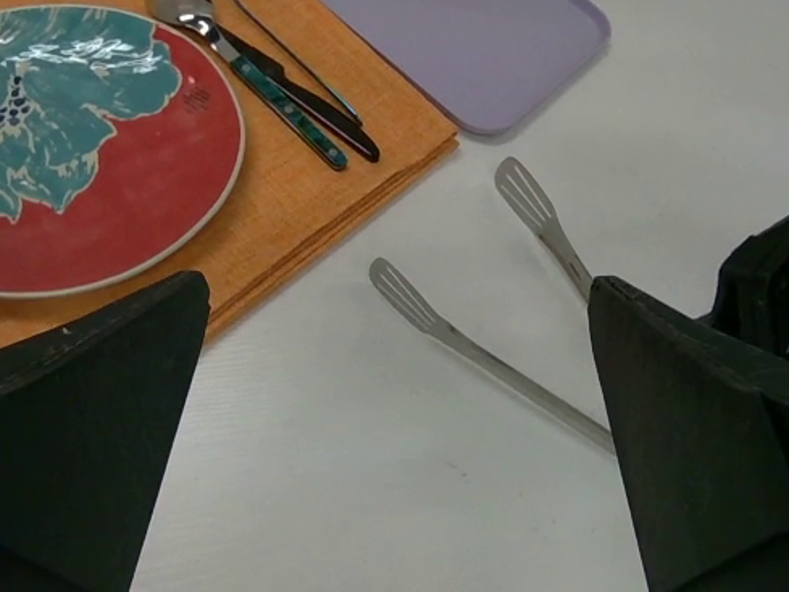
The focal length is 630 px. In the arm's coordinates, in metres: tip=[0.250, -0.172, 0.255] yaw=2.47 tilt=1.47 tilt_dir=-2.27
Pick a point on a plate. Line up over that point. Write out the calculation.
Plate: at (78, 133)
Going straight down, the gripper lands at: (290, 480)
Gap right in the picture ≈ -0.157 m
Gap up in the picture ≈ 0.189 m
Picture right, in the arm's axes = (cos(yaw), sin(yaw)) = (cos(2.47), sin(2.47)) = (-0.783, 0.622)
Picture up, in the arm's axes = (-sin(yaw), cos(yaw)) = (-0.622, -0.783)
Move = gap right * picture right + gap up * picture up = -0.157 * (-0.783, 0.622) + 0.189 * (-0.622, -0.783) = (0.005, -0.246) m
New position = tip + move = (0.250, -0.172) + (0.005, -0.246) = (0.255, -0.418) m
Distance to move = sqrt(0.005^2 + (-0.246)^2) = 0.246 m
Already lined up (within 0.02 m)? 0.246 >= 0.02, so no
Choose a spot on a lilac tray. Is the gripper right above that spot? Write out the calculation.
Lilac tray: at (486, 42)
Going straight down, the gripper lands at: (290, 480)
Gap right in the picture ≈ 0.125 m
Gap up in the picture ≈ 0.362 m
Picture right, in the arm's axes = (cos(yaw), sin(yaw)) = (cos(2.47), sin(2.47)) = (-0.783, 0.622)
Picture up, in the arm's axes = (-sin(yaw), cos(yaw)) = (-0.622, -0.783)
Move = gap right * picture right + gap up * picture up = 0.125 * (-0.783, 0.622) + 0.362 * (-0.622, -0.783) = (-0.323, -0.206) m
New position = tip + move = (0.250, -0.172) + (-0.323, -0.206) = (-0.073, -0.378) m
Distance to move = sqrt((-0.323)^2 + (-0.206)^2) = 0.383 m
Lined up (within 0.02 m)? 0.383 >= 0.02, so no
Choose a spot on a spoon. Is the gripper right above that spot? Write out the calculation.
Spoon: at (178, 7)
Going straight down, the gripper lands at: (290, 480)
Gap right in the picture ≈ -0.124 m
Gap up in the picture ≈ 0.318 m
Picture right, in the arm's axes = (cos(yaw), sin(yaw)) = (cos(2.47), sin(2.47)) = (-0.783, 0.622)
Picture up, in the arm's axes = (-sin(yaw), cos(yaw)) = (-0.622, -0.783)
Move = gap right * picture right + gap up * picture up = -0.124 * (-0.783, 0.622) + 0.318 * (-0.622, -0.783) = (-0.101, -0.326) m
New position = tip + move = (0.250, -0.172) + (-0.101, -0.326) = (0.149, -0.498) m
Distance to move = sqrt((-0.101)^2 + (-0.326)^2) = 0.341 m
Lined up (within 0.02 m)? 0.341 >= 0.02, so no
